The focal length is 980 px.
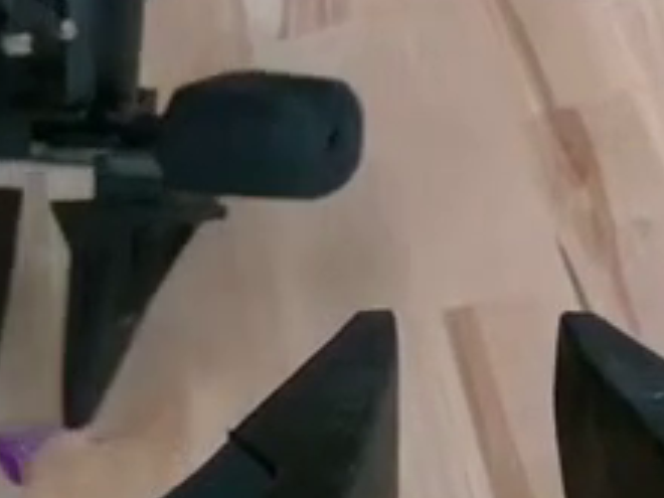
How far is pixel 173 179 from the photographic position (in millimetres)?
261

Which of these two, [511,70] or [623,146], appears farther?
[511,70]

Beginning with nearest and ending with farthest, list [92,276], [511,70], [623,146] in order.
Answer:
1. [92,276]
2. [623,146]
3. [511,70]

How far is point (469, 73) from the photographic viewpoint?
36.2 centimetres

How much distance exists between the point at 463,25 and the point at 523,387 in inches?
5.72

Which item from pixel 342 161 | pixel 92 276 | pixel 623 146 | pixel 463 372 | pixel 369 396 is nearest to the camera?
pixel 369 396

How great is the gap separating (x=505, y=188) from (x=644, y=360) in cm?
25.0

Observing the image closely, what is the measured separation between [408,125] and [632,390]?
0.278 m

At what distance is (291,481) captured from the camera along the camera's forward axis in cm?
7.0

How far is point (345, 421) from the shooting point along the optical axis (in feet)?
0.259

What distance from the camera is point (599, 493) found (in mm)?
90

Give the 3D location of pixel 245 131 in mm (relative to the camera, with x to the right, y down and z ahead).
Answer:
(-21, -30, 253)

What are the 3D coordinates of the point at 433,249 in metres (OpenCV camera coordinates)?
(0.035, 0.000, 0.333)

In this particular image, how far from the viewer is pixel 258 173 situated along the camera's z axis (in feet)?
0.833

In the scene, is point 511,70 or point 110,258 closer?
point 110,258

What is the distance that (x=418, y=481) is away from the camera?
11.83 inches

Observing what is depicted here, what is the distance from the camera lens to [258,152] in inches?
9.95

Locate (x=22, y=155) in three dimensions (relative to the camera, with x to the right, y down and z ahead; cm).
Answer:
(-8.4, -2.6, 27.6)

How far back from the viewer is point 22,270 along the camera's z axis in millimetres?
362

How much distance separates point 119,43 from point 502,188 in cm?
13.7

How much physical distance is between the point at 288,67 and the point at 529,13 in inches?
3.73

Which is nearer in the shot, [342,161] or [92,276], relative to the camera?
[342,161]
